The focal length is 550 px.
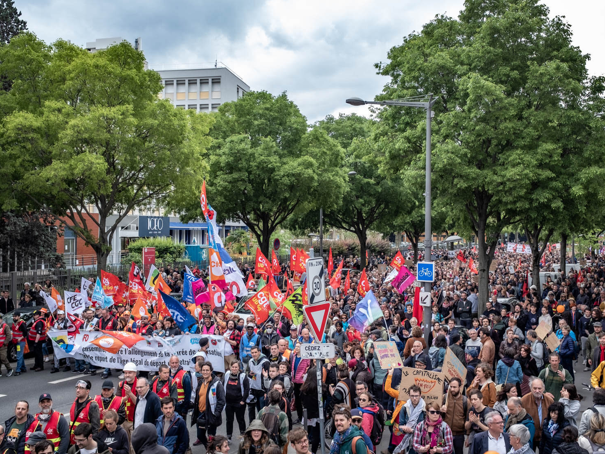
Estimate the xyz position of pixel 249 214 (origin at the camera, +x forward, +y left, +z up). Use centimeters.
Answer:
(3552, 342, 82)

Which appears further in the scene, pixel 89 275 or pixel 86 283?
pixel 89 275

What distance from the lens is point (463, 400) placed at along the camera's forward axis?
24.0 ft

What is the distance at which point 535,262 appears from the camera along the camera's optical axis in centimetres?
2948

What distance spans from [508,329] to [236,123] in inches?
1028

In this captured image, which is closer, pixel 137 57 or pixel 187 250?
pixel 137 57

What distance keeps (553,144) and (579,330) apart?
6603 mm

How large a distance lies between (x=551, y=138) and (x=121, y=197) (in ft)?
61.9

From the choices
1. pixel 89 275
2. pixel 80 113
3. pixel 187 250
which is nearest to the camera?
pixel 80 113

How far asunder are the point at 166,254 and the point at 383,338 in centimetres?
3148

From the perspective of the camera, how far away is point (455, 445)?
7.24 metres

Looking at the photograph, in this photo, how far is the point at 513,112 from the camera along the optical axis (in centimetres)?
1835

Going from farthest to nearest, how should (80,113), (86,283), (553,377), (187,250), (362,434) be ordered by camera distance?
(187,250)
(80,113)
(86,283)
(553,377)
(362,434)

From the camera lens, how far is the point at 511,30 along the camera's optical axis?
19.7 meters

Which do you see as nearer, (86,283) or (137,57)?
(86,283)

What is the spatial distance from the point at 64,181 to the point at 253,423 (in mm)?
19126

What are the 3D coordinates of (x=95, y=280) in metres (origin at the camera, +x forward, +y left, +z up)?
(27.51, 10.36, -2.68)

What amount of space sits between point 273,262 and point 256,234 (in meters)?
11.7

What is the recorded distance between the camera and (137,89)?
77.2ft

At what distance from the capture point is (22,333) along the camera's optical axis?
44.8 ft

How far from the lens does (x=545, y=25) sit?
785 inches

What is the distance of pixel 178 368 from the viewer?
8706 millimetres

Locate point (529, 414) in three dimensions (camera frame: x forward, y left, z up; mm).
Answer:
(7328, -3059, -2520)
